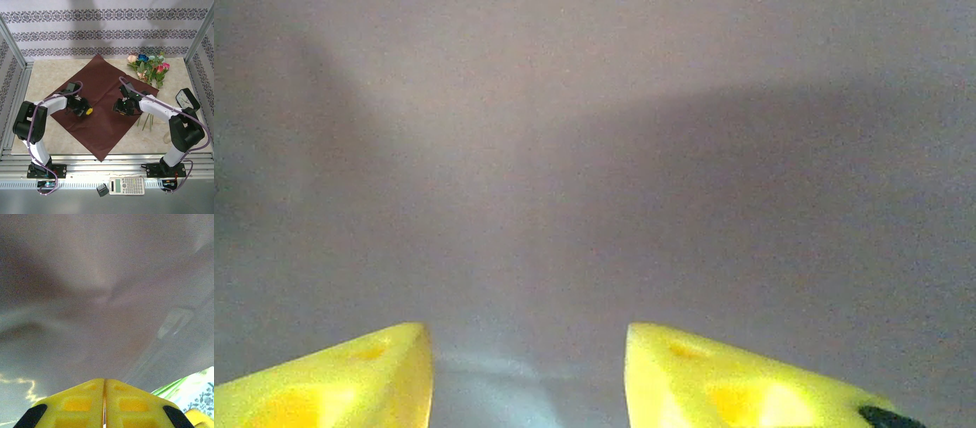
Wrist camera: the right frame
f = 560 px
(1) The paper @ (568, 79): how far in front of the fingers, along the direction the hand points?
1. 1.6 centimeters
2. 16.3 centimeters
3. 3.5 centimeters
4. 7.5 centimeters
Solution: 4. 7.5 centimeters
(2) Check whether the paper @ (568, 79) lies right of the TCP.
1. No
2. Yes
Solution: 2. Yes
